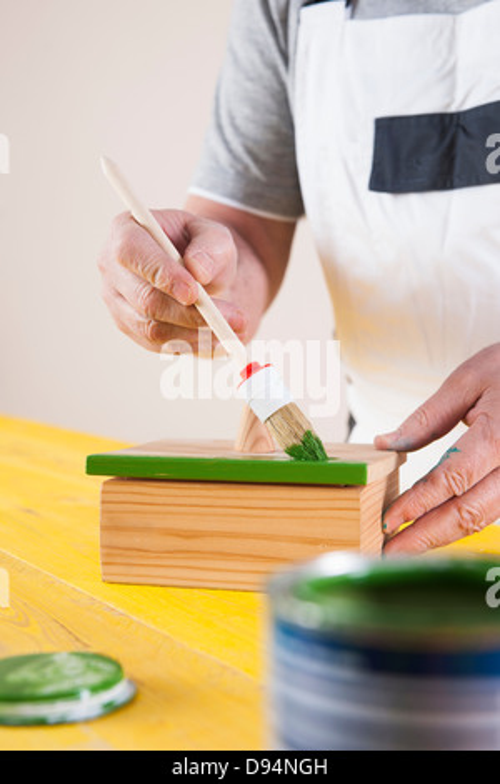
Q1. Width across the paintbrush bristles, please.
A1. About 1.0 inches

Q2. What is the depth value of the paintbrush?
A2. About 40.3 inches

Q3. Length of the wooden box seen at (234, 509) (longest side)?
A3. About 7.7 inches

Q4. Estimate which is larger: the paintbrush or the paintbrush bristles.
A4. The paintbrush

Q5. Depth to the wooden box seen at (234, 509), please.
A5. About 38.4 inches

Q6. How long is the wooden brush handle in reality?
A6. About 7.0 inches

